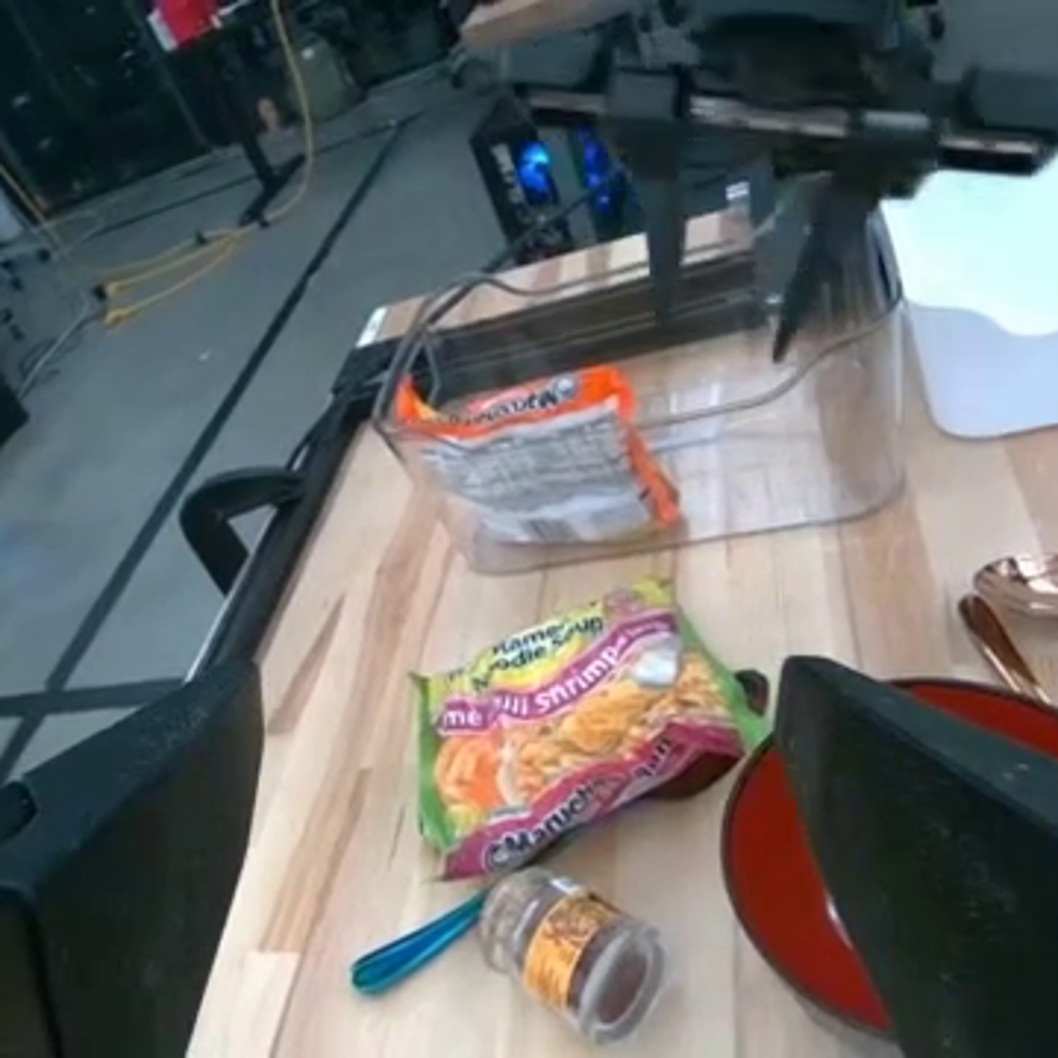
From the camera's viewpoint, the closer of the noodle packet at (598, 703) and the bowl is the bowl.
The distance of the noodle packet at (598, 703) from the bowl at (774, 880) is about eleven centimetres.
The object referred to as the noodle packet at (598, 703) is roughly thirteen centimetres long.
